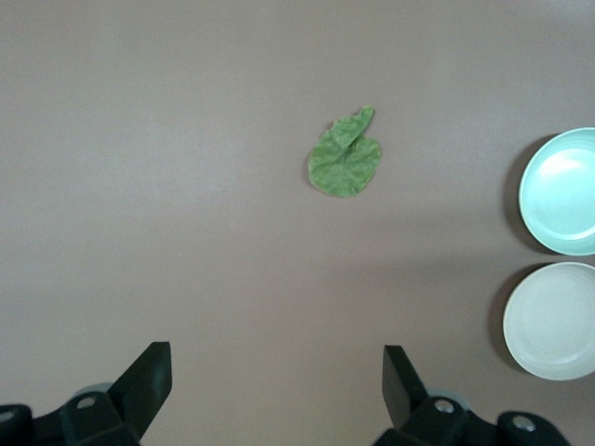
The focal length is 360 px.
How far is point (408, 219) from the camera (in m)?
0.58
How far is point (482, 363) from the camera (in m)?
0.61
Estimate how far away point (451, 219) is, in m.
0.58
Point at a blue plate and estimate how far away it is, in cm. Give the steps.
Position in the image: (556, 192)
Edge pixels: (556, 137), (556, 251)
Size in pixels = 251 − 137 = 114 px
Real size ≈ 18.0 cm
Distance from the camera = focal length × real size ÷ size in pixels = 360 × 18.0 ÷ 114 = 56.8 cm
